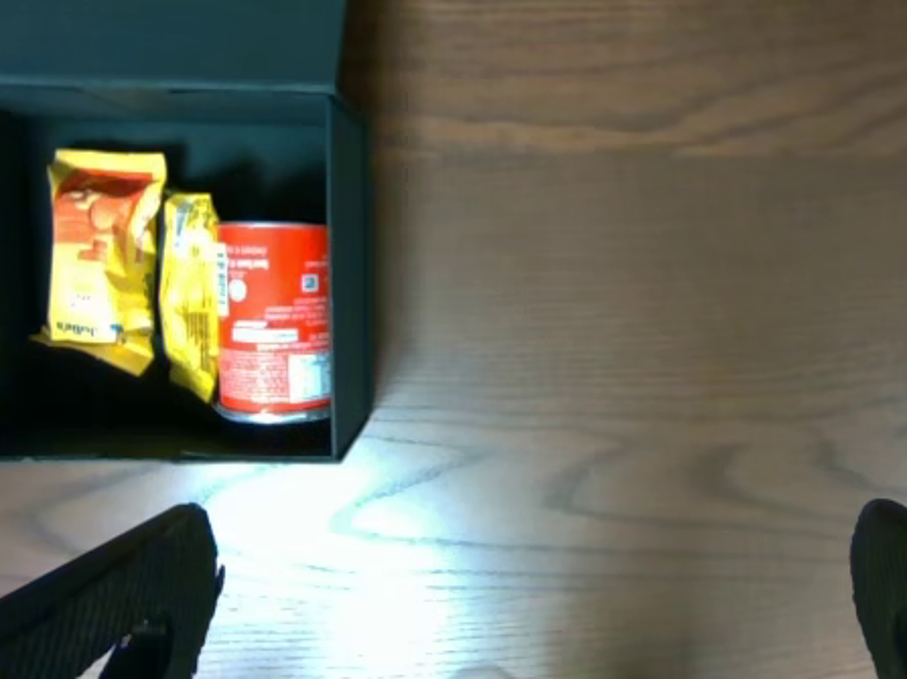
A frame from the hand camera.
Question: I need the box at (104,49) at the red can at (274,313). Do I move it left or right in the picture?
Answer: right

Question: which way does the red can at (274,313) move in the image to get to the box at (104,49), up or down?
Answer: up

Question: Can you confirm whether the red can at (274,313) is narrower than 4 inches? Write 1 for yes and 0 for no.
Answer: 1

